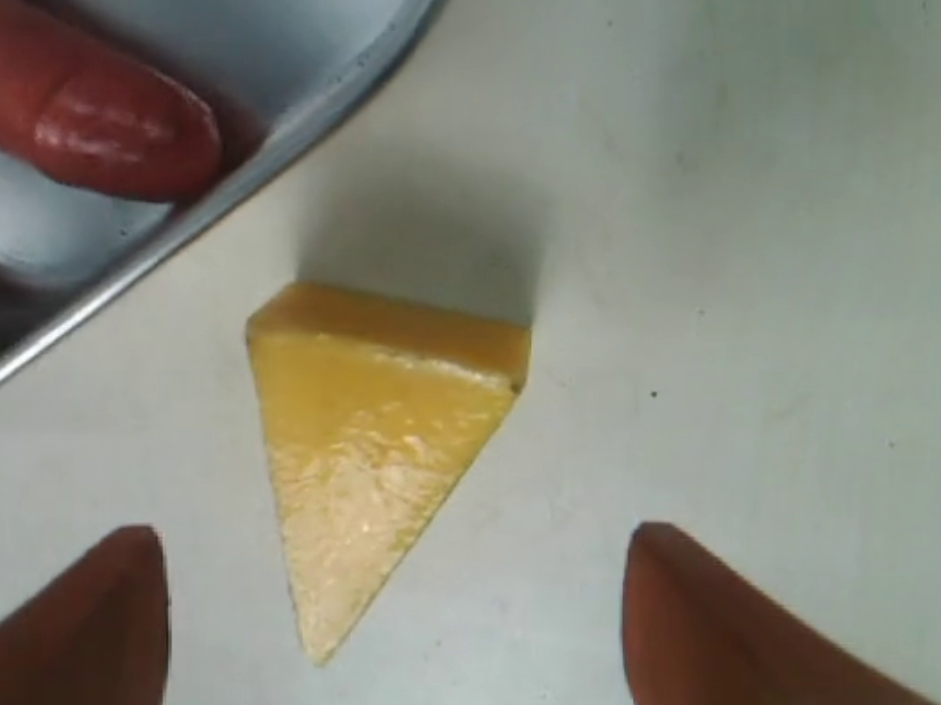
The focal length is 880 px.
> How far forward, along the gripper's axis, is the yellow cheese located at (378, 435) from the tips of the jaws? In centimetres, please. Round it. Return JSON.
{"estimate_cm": 4}
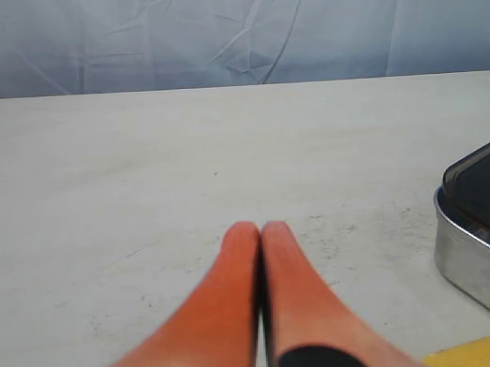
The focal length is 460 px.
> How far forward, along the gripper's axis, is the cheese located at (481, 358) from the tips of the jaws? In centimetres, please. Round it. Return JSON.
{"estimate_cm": 11}
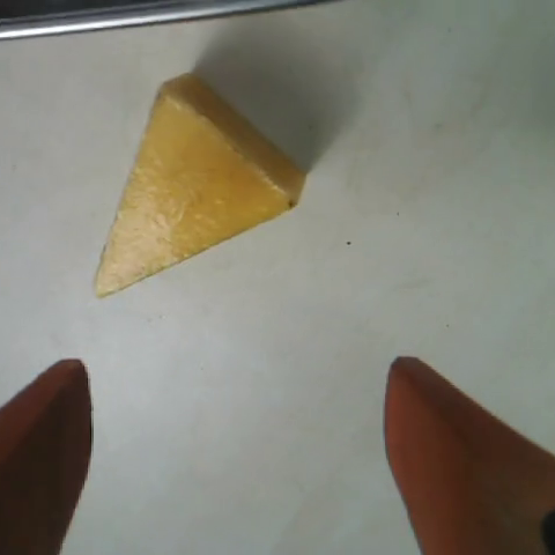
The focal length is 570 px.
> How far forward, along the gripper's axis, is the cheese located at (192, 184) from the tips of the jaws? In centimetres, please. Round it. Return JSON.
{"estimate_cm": 5}
